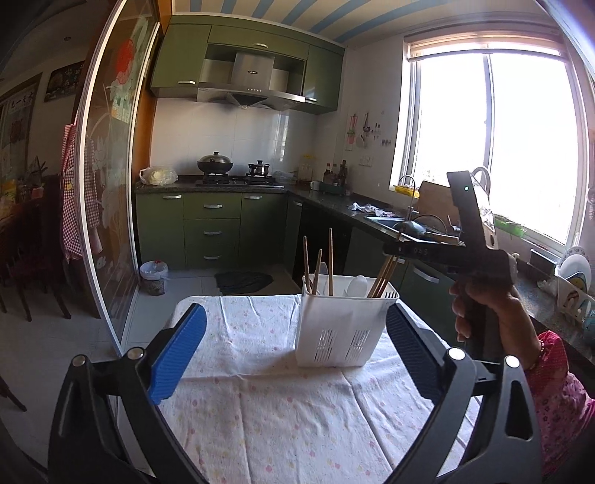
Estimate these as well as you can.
- Please tell me the depth of the point at <471, 131> as seen from the camera.
- 1005 mm
- What is the depth value of the point at <377, 249>?
- 1013 mm
- how far apart the point at <461, 162> and the point at <377, 249>
- 894 mm
- Find the distance between the point at <356, 219> and the camera.
- 1140 mm
- Tell me the distance from the viewpoint to the point at <438, 185>.
- 1222 mm
- Which is further into the scene, the point at <361, 424> or the point at <343, 182>?
- The point at <343, 182>
- I'm wondering how far the point at <471, 131> is from the point at <356, 219>.
- 1018 mm
- At what distance from the camera does the point at <461, 162> appear?
- 1126 mm
